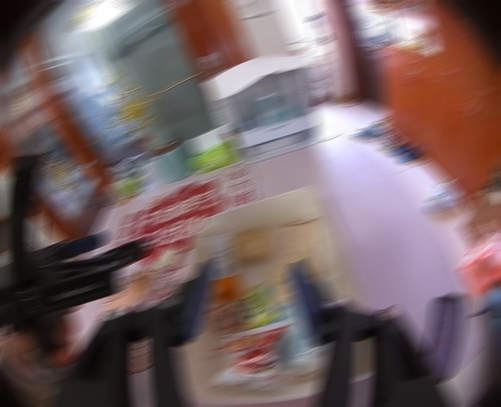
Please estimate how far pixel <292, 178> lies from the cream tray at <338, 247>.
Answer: around 11.2 in
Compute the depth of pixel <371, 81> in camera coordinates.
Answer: around 73.0 in
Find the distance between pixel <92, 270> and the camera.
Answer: around 3.7 in
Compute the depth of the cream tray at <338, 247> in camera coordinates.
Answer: around 9.7 in
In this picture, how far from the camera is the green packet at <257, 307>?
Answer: around 10.9 in
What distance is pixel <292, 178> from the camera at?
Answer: around 19.4 in
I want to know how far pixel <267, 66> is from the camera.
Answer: around 15.1 in
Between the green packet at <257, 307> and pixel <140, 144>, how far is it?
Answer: around 29.6 in
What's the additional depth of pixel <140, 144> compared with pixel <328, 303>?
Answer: around 23.1 in
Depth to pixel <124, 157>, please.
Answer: around 26.9 in
